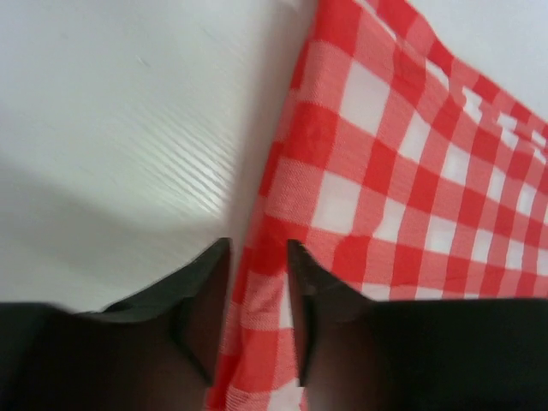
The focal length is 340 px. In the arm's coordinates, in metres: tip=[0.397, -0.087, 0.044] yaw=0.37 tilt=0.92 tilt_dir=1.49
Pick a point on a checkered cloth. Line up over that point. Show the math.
Checkered cloth: at (406, 171)
Going straight down, the gripper lands at: (231, 235)
Gap right in the image ≈ 0.119 m
Gap up in the image ≈ 0.034 m
Image right, in the arm's axes = (cos(yaw), sin(yaw)) = (cos(0.37), sin(0.37)) = (0.932, 0.362)
Image up, in the arm's axes = (-sin(yaw), cos(yaw)) = (-0.362, 0.932)
Move = gap right × image right + gap up × image up = 0.119 × (0.932, 0.362) + 0.034 × (-0.362, 0.932) = (0.099, 0.075) m
New position = tip + move = (0.397, -0.087) + (0.099, 0.075) = (0.496, -0.012) m
Length of the move = √(0.099² + 0.075²) = 0.124 m
Lined up to begin with (within 0.02 m)? 0.124 ≥ 0.02, so no
